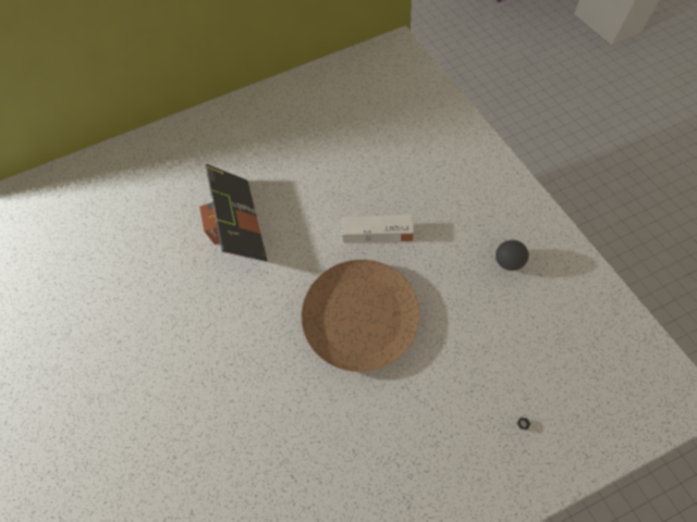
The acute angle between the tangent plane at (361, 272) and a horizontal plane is 23°.
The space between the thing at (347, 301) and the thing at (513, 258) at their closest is 12.1 cm.
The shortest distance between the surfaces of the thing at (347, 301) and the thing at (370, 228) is 3.6 cm.
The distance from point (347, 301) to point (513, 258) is 22.7 cm.
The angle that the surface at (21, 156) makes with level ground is 90°.
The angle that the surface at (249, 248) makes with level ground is 54°.
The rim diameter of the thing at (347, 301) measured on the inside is 15.6 cm.
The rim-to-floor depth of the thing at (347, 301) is 1.4 cm.
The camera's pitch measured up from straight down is 27°.
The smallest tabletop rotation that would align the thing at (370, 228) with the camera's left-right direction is 1°.
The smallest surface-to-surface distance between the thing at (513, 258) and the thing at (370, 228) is 11.5 cm.
